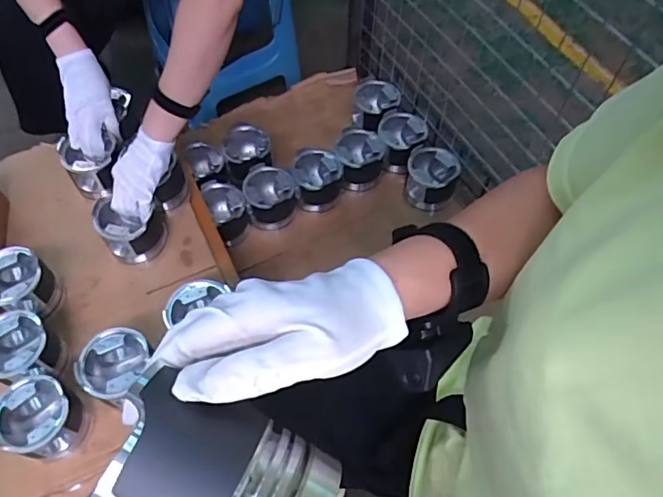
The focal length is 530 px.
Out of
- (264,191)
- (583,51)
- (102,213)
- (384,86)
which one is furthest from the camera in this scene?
(583,51)

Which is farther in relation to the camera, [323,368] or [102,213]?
[102,213]

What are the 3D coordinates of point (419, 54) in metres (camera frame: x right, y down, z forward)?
(0.163, -0.364, 1.014)

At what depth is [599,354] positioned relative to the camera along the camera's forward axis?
0.766ft

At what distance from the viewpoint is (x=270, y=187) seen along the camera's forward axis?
40.24 inches

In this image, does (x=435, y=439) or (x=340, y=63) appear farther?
(x=340, y=63)

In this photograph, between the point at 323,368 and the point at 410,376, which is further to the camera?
the point at 410,376

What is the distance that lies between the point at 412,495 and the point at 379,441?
0.167 ft

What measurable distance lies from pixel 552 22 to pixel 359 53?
78.8 centimetres

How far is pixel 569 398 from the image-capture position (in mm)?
245

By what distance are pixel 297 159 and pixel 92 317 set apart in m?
0.467

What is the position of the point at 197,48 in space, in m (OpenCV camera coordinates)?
(-0.187, -0.279, 0.727)

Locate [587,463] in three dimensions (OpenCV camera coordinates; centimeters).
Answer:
(10.7, 9.0, 23.2)

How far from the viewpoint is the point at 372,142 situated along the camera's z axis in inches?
41.19

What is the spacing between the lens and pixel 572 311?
251 millimetres

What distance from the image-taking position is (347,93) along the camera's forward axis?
1226 mm

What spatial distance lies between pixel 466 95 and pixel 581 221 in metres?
0.695

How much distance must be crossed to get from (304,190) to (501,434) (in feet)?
2.490

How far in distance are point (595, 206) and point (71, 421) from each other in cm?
68.9

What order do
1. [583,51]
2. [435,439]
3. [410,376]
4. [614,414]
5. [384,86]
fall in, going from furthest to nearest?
[583,51] → [384,86] → [435,439] → [410,376] → [614,414]

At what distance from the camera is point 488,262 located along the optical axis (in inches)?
14.05

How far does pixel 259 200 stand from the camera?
987 millimetres

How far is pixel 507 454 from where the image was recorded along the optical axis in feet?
0.961
